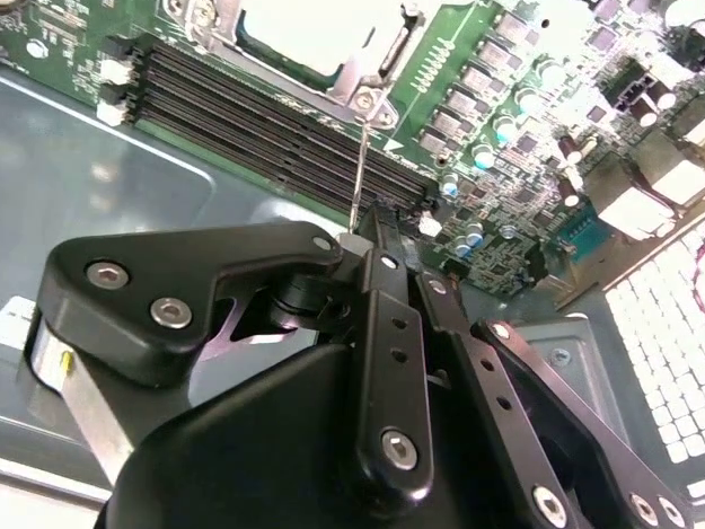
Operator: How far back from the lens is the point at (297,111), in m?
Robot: 0.193
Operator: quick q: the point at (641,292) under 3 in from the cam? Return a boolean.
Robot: False
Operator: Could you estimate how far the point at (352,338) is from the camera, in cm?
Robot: 9.3
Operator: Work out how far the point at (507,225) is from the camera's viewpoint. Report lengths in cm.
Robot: 22.2
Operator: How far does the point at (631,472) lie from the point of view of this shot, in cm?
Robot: 8.5
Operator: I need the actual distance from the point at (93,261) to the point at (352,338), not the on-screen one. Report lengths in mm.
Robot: 50
